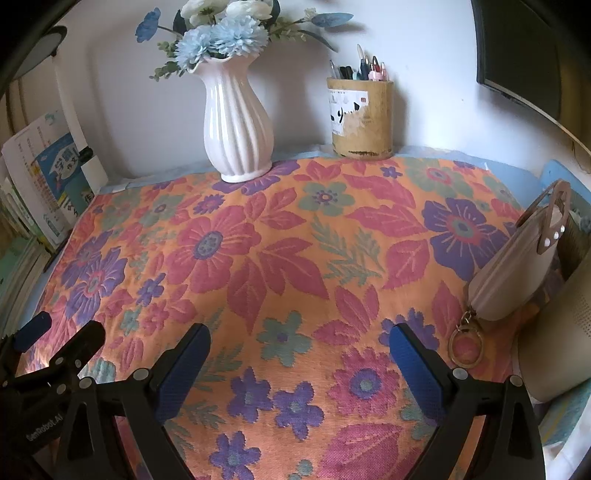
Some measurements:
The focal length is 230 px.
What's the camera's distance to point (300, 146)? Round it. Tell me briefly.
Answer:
The camera is 35 cm from point (300, 146).
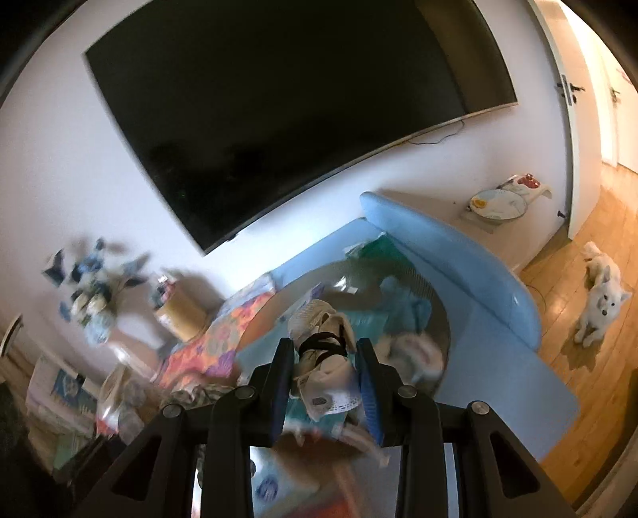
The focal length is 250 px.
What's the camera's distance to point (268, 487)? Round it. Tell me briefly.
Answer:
The camera is 17 cm from point (268, 487).
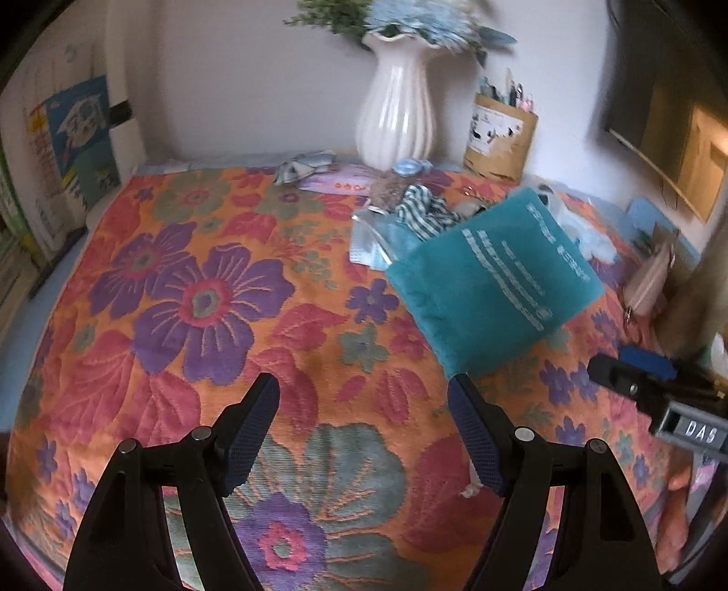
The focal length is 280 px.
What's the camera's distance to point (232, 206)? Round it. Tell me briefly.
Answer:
The camera is 24 cm from point (232, 206).
